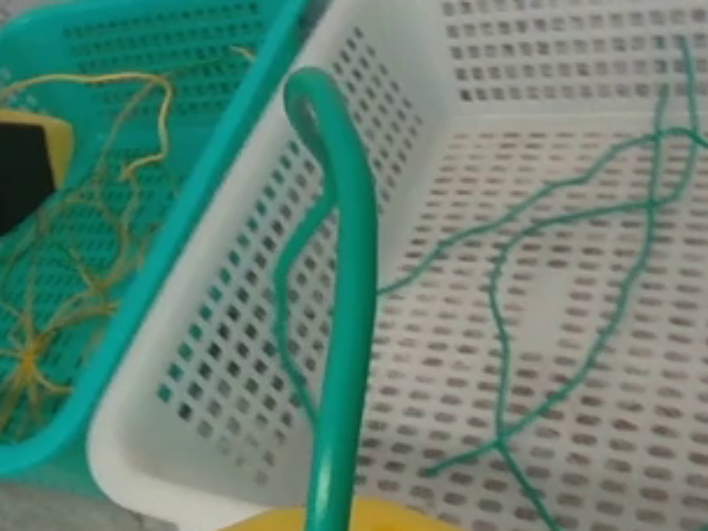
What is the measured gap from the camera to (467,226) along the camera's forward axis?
1.641 ft

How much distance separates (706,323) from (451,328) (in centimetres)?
11.8

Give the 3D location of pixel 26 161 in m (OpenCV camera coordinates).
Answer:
(-0.160, -0.051, 0.433)

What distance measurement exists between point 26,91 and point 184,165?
0.14 meters

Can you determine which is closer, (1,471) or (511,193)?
(1,471)

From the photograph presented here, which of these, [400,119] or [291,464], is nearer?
[291,464]

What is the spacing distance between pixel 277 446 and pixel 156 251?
0.351 feet

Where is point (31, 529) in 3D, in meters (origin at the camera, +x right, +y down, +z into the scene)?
(-0.168, 0.137, 0.471)

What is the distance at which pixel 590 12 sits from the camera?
0.49 meters

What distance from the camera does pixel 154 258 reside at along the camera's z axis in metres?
0.41

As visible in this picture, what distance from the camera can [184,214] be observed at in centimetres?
42.8

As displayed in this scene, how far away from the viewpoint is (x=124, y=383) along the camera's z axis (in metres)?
0.37

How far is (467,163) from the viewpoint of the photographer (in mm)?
532

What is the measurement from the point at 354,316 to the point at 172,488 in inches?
10.76

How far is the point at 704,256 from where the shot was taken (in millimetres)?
437

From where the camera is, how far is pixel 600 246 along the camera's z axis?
1.511 ft

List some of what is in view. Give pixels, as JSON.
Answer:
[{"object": "green cable", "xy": [342, 344]}]

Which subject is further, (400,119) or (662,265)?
(400,119)
